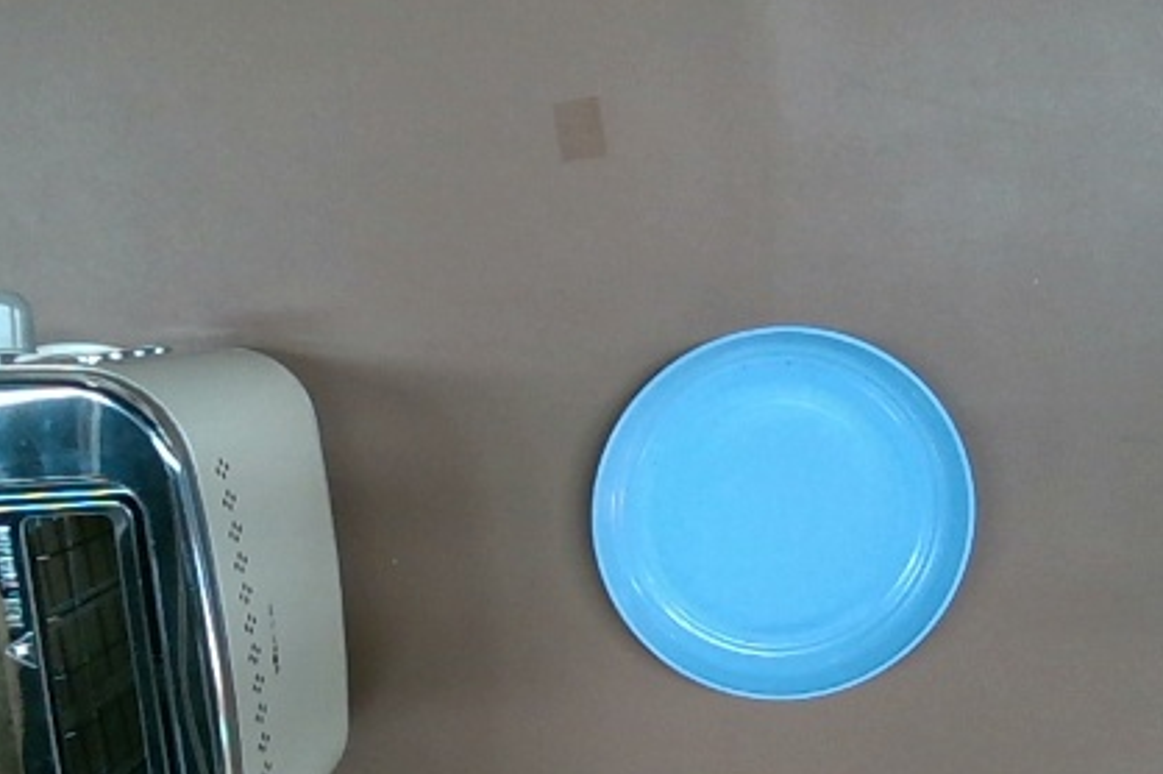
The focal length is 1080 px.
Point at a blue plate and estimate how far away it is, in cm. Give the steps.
Position in the image: (785, 485)
Edges: (594, 512), (972, 512)
Span in pixels = 972 - 594 = 378 px
Actual span: about 19.8 cm
Distance = focal length * actual span / span in pixels = 1080 * 19.8 / 378 = 56.6 cm
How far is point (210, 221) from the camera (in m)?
0.567
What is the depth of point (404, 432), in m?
0.583
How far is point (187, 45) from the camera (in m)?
0.552
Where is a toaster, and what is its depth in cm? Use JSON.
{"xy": [137, 491], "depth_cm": 40.4}
